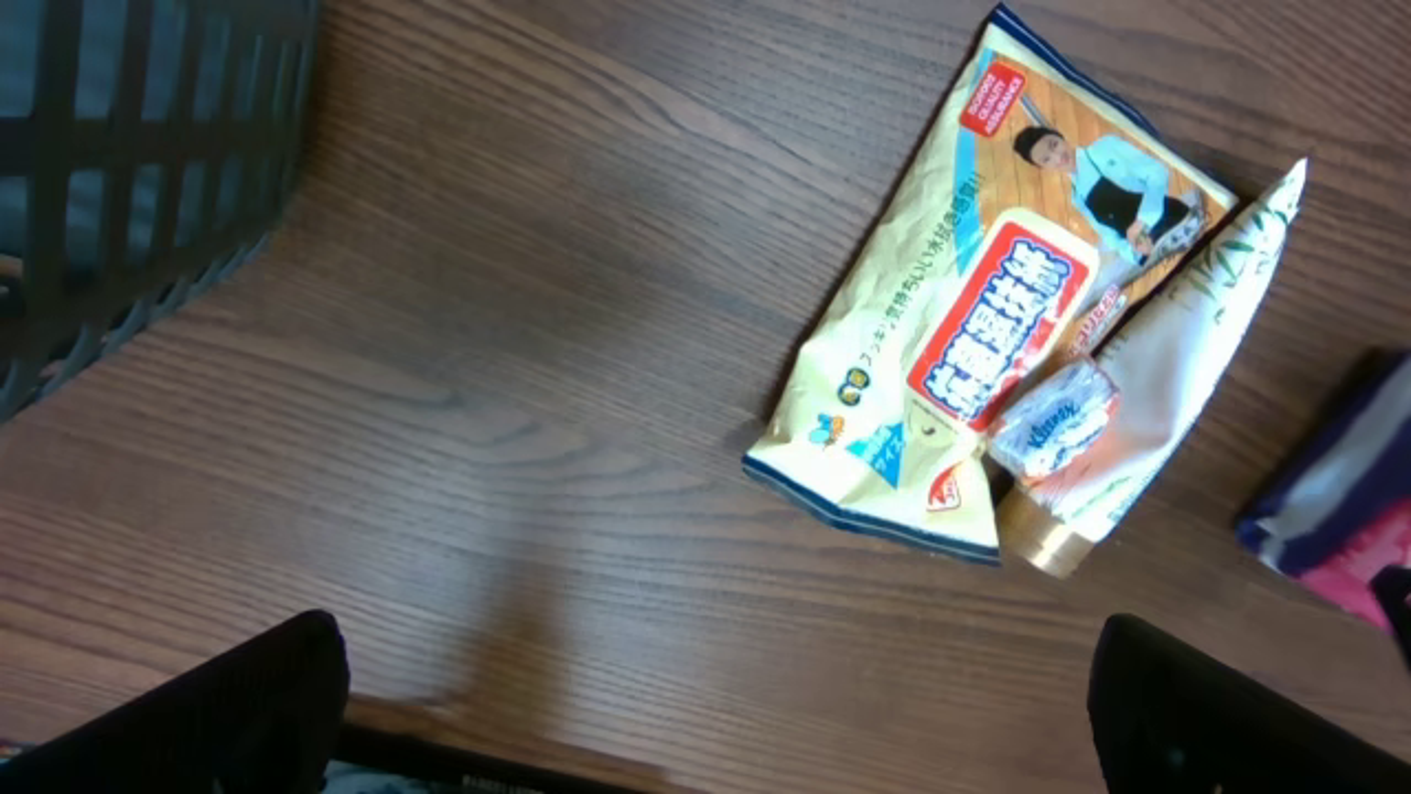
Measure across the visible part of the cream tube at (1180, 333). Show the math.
True size: about 20.9 cm
Edge pixels: (1034, 562), (1278, 181)
Size in pixels = sqrt((1278 - 1034)^2 + (562 - 181)^2) = 452 px
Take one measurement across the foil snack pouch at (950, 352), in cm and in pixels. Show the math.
True size: about 23.5 cm
Edge pixels: (836, 525), (1118, 100)
Size in pixels = sqrt((1118 - 836)^2 + (525 - 100)^2) = 510 px
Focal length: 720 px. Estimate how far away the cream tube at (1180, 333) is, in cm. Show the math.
Depth = focal length * true size / size in pixels = 720 * 20.9 / 452 = 33.3 cm
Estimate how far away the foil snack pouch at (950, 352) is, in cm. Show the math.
Depth = focal length * true size / size in pixels = 720 * 23.5 / 510 = 33.2 cm
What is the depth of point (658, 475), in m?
0.361
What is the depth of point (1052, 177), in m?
0.320
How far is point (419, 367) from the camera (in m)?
0.330
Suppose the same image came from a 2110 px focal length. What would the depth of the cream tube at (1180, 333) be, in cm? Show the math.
Depth = focal length * true size / size in pixels = 2110 * 20.9 / 452 = 97.6 cm
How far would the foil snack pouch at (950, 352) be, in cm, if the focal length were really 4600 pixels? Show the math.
Depth = focal length * true size / size in pixels = 4600 * 23.5 / 510 = 212.0 cm
